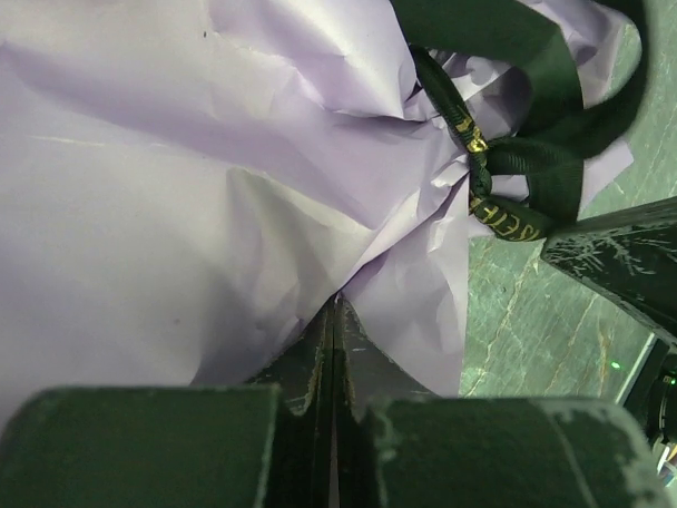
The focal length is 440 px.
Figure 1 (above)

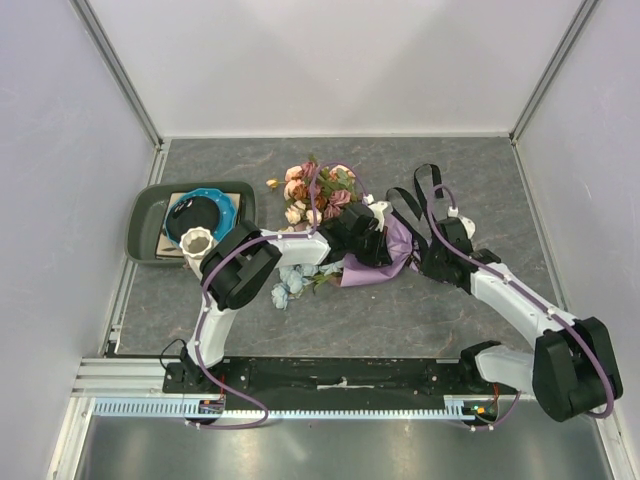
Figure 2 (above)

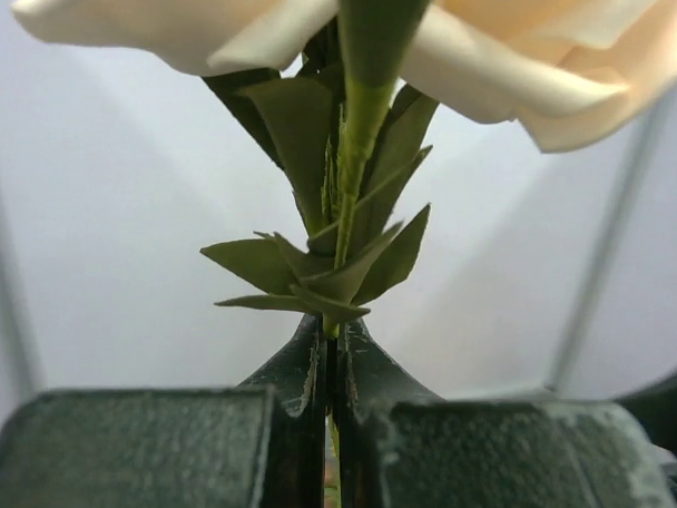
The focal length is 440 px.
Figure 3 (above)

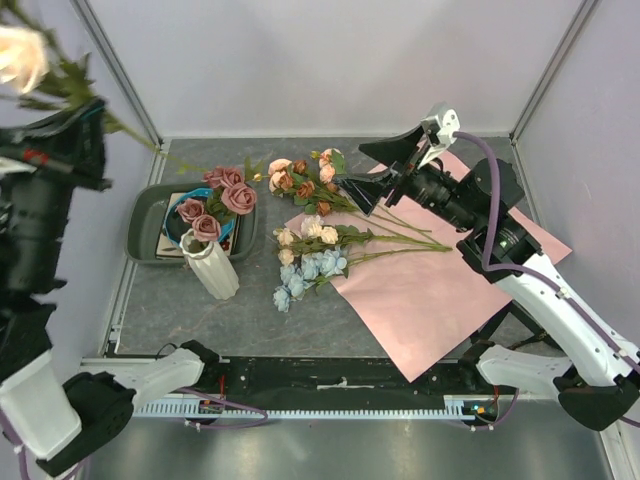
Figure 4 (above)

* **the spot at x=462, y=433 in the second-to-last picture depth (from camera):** 3.1 centimetres.
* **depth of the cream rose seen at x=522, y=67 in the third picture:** 7.3 centimetres.
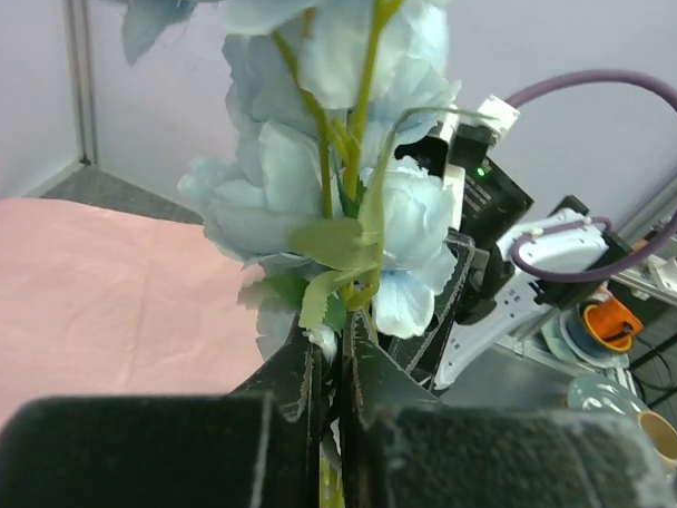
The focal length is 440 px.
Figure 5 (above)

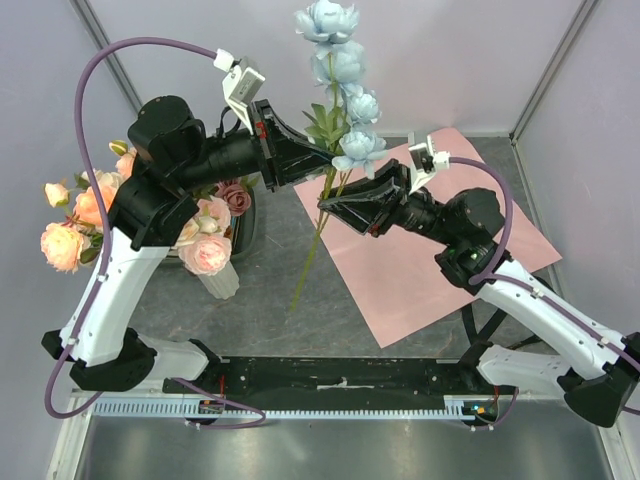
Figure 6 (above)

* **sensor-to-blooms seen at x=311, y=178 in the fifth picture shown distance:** 14.2 centimetres.
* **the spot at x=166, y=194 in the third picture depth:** 71.0 centimetres.
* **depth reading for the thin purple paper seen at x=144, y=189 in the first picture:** 12.6 centimetres.
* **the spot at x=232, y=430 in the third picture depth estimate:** 3.2 centimetres.
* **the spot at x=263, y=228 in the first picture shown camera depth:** 14.1 centimetres.
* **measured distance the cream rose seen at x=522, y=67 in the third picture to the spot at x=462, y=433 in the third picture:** 6.5 centimetres.
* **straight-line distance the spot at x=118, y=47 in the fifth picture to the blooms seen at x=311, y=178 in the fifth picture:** 82.0 centimetres.
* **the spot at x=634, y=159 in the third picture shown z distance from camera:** 93.4 centimetres.
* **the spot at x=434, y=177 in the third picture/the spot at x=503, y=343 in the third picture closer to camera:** The spot at x=434, y=177 in the third picture.
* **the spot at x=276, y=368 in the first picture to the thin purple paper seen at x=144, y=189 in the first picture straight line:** 7.0 centimetres.
